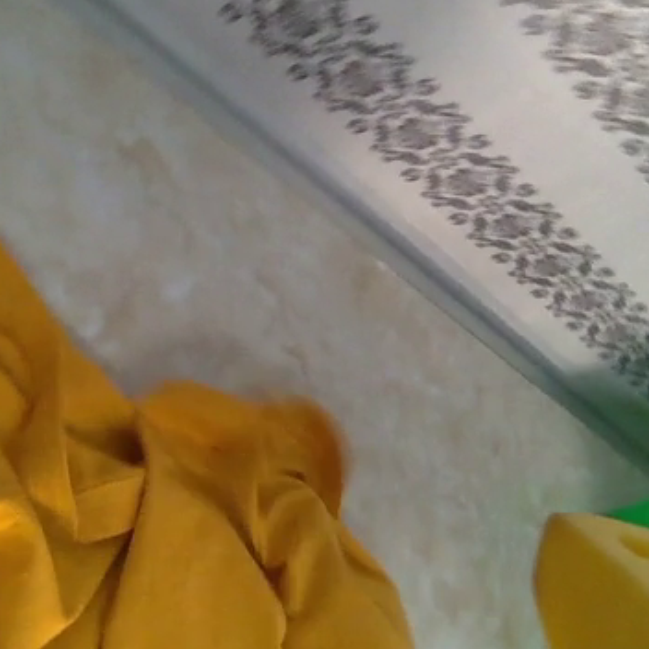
Q: how do i move the hand so it points straight at the cloth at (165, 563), left/right and up/down
1: 34 mm right, 169 mm down
2: 34 mm left, 169 mm up
3: 34 mm left, 169 mm down
4: 34 mm right, 169 mm up
A: 3
Q: Determine if the end effector, advanced 80 mm along its pointing direction, would still be short of the cloth.
1: No
2: Yes
A: 2
